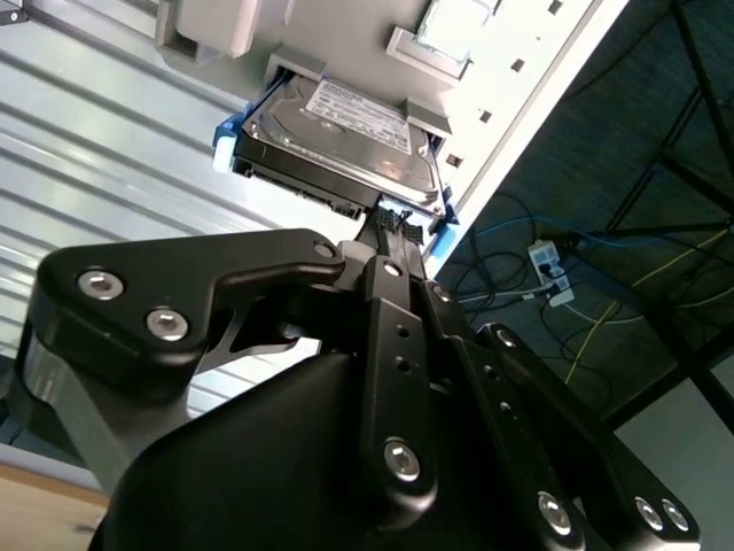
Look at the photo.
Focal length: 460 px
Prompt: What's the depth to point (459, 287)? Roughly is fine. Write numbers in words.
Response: One hundred forty-three centimetres.

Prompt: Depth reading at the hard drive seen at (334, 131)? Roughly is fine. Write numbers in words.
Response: Twenty-three centimetres.

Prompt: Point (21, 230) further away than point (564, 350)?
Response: Nope.

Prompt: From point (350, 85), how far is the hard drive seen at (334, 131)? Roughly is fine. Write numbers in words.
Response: Eleven centimetres.

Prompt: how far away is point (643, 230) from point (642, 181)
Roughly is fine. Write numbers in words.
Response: Nineteen centimetres.

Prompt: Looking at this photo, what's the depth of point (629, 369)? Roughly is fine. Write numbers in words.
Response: One hundred fifty-six centimetres.

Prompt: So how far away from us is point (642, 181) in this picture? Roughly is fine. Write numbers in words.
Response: One hundred eighteen centimetres.

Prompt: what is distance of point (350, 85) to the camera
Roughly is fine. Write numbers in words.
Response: Thirty-two centimetres.

